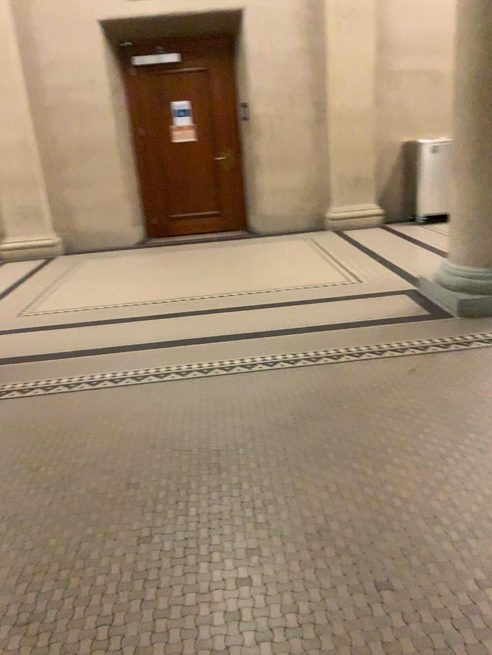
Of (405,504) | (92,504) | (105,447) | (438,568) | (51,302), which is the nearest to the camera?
(438,568)

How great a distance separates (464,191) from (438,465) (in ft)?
6.83

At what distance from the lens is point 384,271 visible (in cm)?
475

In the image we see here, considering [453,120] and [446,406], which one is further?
[453,120]

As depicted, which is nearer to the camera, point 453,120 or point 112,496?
point 112,496

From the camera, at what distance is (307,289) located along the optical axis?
14.5 feet

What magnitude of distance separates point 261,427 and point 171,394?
0.61 meters

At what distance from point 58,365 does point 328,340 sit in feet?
5.45

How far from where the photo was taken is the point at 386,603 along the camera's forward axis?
4.87ft

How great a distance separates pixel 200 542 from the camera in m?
1.76

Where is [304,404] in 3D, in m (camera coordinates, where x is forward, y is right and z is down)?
(2.61, 0.29, 0.40)

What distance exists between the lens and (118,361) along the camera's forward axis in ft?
11.0

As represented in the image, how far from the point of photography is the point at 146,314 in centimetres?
416

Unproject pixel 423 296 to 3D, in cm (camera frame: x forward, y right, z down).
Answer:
(394, 129, -17)

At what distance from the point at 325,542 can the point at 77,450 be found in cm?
119

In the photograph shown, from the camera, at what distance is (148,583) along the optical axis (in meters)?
1.62

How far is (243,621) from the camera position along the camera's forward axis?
58.0 inches

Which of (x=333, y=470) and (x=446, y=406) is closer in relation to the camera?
(x=333, y=470)

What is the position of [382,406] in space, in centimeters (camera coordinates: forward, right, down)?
(253, 63, 40)

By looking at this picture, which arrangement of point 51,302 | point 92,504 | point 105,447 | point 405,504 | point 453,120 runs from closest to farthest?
point 405,504
point 92,504
point 105,447
point 453,120
point 51,302

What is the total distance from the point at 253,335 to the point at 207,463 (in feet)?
4.77

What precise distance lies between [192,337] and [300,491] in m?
1.79

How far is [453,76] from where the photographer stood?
341 cm
